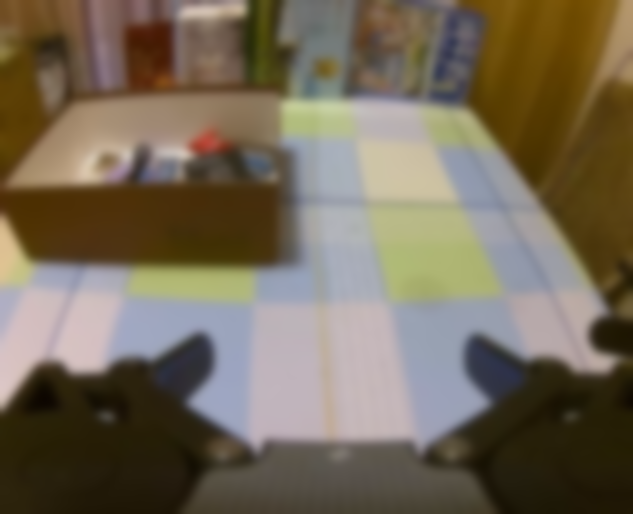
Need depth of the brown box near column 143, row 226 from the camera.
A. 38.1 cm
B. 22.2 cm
A.
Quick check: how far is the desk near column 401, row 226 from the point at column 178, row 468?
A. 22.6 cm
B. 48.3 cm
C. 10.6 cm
B.
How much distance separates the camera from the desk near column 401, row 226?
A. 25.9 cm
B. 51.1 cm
B.
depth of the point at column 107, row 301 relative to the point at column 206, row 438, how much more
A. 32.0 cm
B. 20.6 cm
A.
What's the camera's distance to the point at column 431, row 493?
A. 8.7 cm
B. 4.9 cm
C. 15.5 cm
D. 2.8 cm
B.
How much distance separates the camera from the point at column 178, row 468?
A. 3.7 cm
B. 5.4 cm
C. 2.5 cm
B.
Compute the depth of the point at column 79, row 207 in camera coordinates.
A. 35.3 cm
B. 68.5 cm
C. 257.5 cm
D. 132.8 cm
A.
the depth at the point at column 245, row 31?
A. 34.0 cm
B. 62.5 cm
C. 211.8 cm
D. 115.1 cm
B.
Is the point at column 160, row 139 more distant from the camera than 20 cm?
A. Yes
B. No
A.
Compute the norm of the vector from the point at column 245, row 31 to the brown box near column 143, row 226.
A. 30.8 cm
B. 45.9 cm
B.
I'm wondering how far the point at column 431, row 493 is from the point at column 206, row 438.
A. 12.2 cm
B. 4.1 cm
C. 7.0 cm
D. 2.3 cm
B.
